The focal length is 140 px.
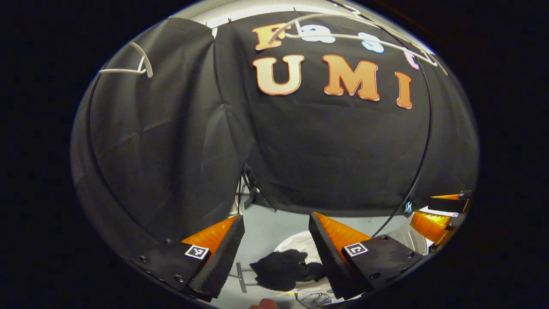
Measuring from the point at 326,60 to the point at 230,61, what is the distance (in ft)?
2.144

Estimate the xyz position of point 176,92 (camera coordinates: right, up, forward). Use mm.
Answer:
(-529, 393, 529)

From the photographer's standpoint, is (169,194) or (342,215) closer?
(169,194)

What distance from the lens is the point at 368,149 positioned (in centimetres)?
75.0

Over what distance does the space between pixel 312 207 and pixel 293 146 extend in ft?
1.920

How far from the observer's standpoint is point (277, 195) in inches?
41.18

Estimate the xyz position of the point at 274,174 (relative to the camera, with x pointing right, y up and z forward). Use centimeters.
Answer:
(0.4, -15.4, 100.8)

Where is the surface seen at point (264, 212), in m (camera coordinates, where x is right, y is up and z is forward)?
(-0.071, -0.489, 0.974)

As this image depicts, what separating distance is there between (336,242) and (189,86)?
3.086 ft

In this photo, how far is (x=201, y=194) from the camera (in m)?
0.811

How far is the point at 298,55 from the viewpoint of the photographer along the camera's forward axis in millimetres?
582

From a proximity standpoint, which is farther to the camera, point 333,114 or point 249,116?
point 249,116

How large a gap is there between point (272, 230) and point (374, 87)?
1.227m

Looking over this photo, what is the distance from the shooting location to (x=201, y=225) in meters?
0.770

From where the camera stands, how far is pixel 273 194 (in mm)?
1047

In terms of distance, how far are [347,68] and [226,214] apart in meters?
1.411

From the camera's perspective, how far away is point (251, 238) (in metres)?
0.760

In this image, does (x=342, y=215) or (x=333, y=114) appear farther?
(x=342, y=215)

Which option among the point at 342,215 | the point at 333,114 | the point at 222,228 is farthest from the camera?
the point at 342,215

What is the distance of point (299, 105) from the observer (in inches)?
29.80

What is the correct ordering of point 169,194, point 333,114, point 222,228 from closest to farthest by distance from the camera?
point 222,228
point 169,194
point 333,114

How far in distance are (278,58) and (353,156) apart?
85.7cm

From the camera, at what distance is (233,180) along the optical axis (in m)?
1.057
